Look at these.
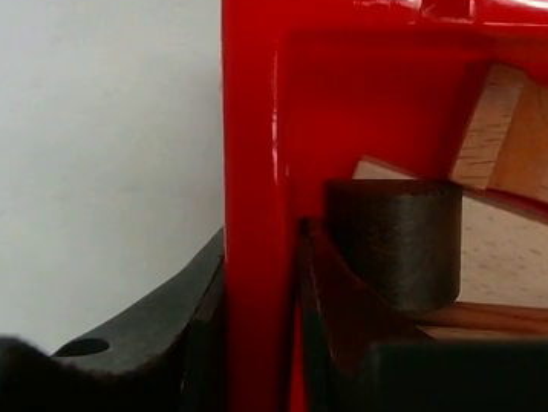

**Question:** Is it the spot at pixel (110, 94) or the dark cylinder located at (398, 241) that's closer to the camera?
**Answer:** dark cylinder located at (398, 241)

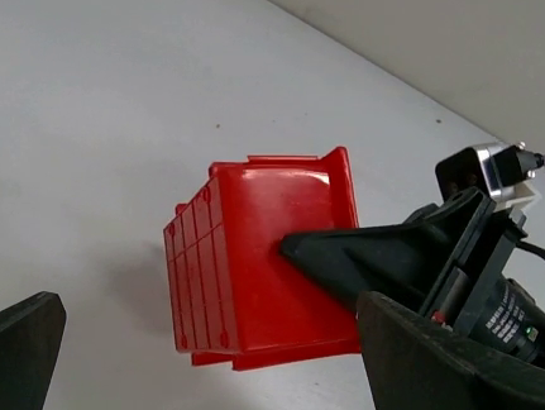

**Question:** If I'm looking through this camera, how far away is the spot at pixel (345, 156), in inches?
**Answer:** 11.4

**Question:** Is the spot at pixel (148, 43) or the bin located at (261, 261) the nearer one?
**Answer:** bin located at (261, 261)

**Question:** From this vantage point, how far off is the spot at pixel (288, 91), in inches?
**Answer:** 24.8

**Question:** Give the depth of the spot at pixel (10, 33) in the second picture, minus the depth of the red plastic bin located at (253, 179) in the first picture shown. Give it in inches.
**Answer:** 14.8

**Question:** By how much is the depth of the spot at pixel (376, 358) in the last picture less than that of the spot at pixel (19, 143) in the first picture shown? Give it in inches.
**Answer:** 3.1

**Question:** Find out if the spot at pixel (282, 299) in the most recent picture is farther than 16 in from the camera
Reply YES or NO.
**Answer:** NO.

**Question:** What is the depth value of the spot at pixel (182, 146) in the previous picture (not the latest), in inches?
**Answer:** 7.7

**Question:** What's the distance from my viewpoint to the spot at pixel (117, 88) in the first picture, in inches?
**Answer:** 7.8

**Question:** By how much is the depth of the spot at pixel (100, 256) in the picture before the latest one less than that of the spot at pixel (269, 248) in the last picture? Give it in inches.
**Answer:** 2.2

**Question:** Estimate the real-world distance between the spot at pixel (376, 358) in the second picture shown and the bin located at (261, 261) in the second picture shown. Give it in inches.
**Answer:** 5.4

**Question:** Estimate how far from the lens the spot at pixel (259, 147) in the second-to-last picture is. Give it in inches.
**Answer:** 4.2

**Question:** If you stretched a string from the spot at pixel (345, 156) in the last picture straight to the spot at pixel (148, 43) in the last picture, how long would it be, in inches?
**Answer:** 14.2

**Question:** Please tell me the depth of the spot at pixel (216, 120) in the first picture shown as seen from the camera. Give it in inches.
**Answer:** 7.5

